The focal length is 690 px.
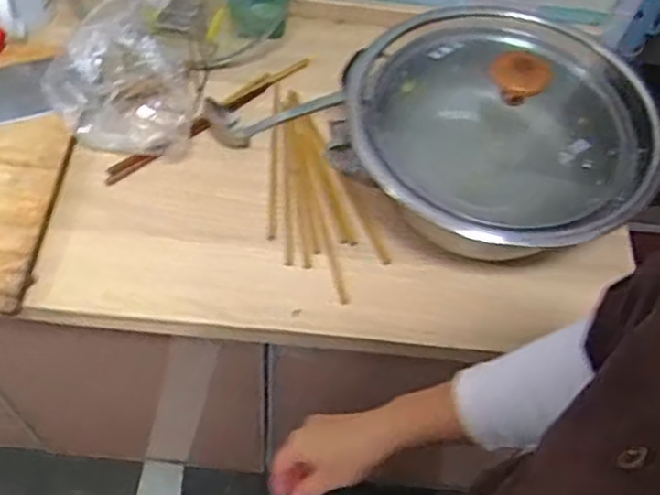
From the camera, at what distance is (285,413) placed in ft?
3.14

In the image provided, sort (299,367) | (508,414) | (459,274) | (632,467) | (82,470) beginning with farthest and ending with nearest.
(82,470), (299,367), (459,274), (508,414), (632,467)

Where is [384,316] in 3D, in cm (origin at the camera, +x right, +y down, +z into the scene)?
(5.7, 7.1, 71.4)

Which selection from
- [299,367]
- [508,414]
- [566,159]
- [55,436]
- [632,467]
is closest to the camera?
[632,467]

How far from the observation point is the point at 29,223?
722 mm

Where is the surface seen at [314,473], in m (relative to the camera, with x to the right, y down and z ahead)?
(-0.013, 0.185, 0.565)

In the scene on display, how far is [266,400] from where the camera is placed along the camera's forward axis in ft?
3.13

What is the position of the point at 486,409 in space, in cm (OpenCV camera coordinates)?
(11.2, 11.5, 49.3)

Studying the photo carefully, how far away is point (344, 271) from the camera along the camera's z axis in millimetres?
744

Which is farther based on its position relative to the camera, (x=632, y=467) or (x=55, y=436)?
(x=55, y=436)

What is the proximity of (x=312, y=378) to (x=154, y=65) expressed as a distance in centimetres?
43.7

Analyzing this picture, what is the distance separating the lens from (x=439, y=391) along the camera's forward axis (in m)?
0.53

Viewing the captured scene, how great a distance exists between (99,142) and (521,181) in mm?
469

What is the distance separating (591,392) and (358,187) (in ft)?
1.77

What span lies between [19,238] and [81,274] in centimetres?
7.5

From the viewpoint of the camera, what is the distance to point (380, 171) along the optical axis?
67.5 centimetres

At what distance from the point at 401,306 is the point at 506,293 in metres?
0.12

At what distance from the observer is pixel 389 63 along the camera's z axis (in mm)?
754

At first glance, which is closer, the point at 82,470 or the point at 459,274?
the point at 459,274

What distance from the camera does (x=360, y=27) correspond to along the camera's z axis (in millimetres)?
927

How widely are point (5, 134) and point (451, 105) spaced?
1.646ft

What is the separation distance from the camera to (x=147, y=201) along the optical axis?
767 millimetres

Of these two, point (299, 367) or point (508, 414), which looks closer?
point (508, 414)
